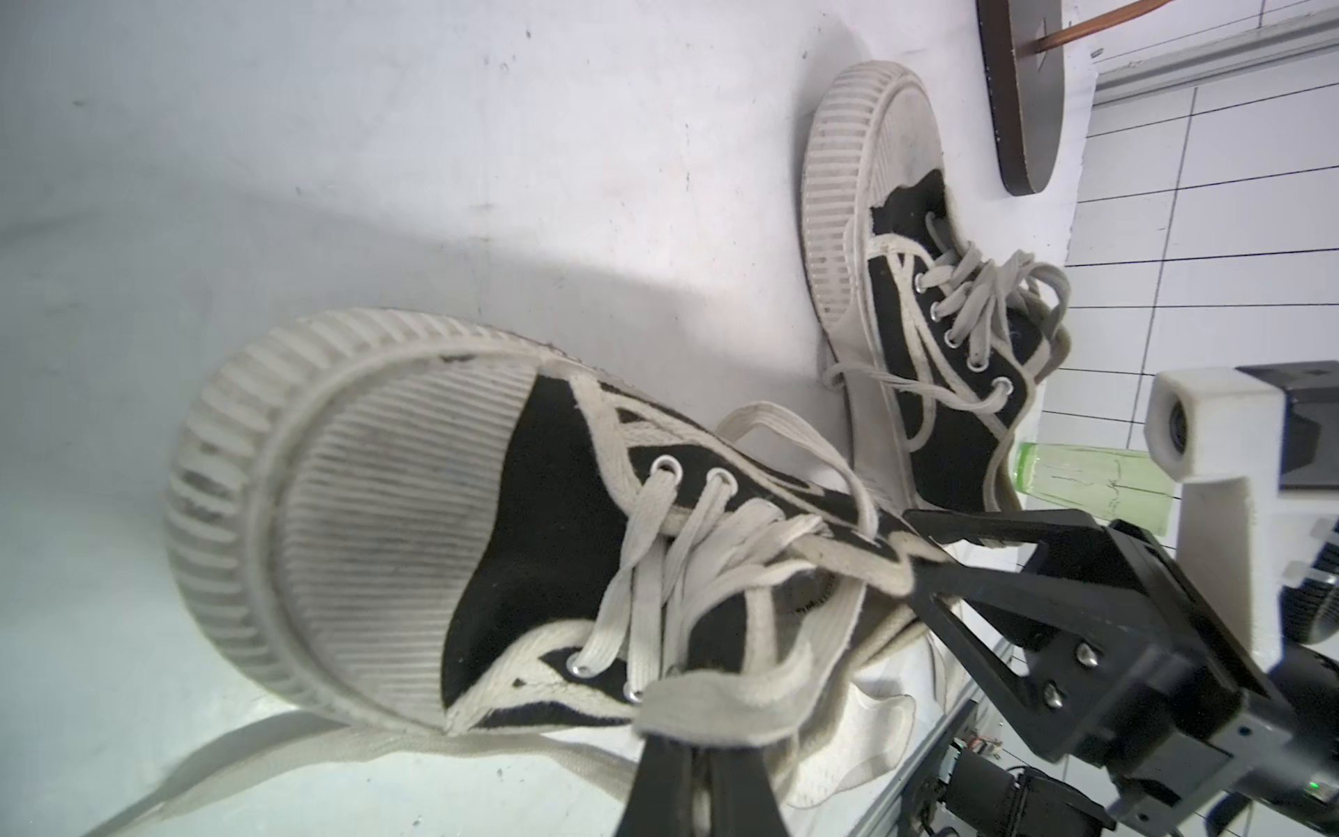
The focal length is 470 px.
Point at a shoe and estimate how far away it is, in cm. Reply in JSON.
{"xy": [946, 335], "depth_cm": 21.7}
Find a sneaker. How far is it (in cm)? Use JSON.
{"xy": [462, 536], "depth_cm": 9.9}
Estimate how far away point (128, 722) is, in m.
0.095
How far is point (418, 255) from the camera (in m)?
0.115
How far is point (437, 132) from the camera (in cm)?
11.4
